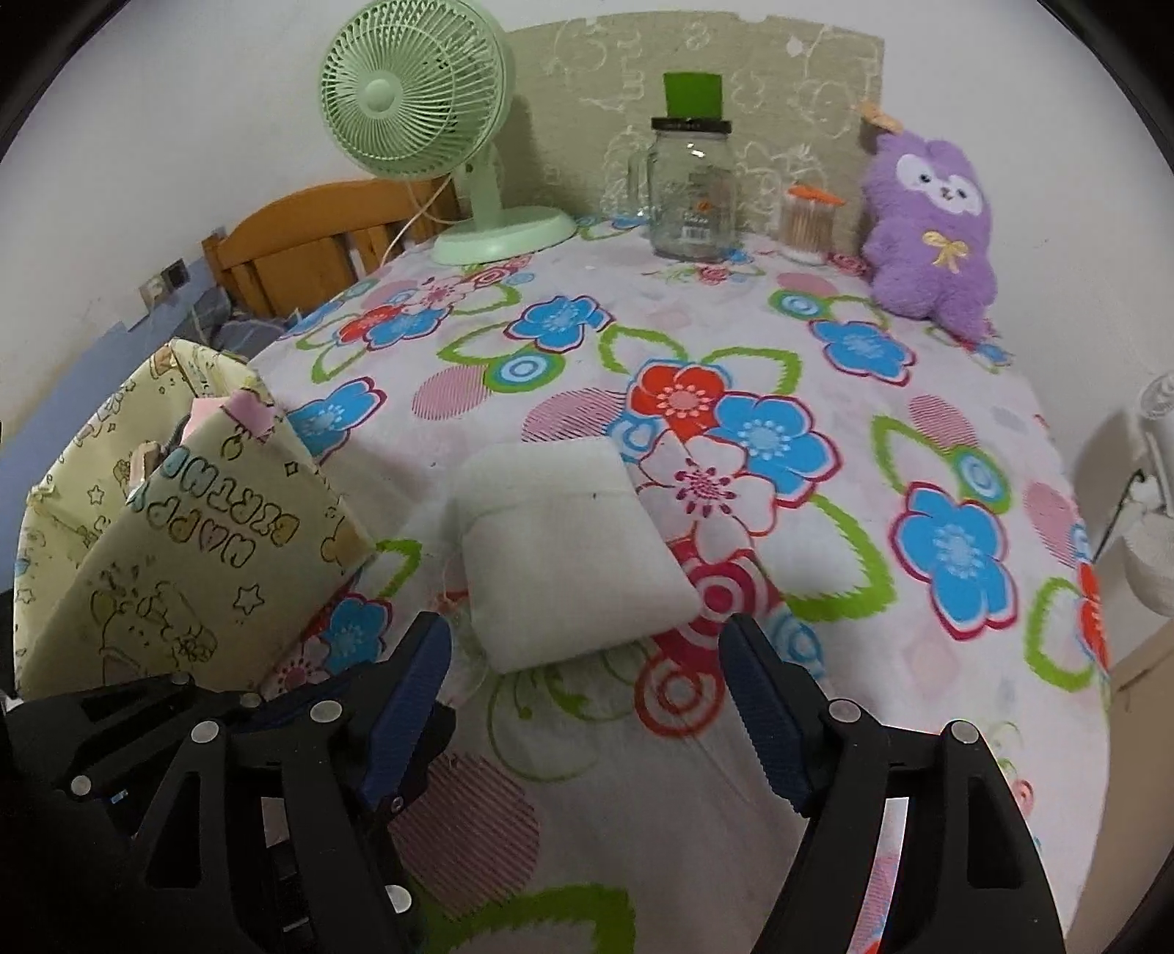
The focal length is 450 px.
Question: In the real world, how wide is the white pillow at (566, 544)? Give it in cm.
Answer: approx. 7.0 centimeters

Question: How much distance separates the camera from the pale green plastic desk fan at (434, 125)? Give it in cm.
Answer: approx. 27.5 centimeters

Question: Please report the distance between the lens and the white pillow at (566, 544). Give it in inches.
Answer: approx. 5.9 inches

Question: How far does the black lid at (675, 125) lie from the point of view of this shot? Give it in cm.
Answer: approx. 27.3 centimeters

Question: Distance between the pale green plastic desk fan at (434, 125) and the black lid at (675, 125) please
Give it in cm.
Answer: approx. 20.7 centimeters

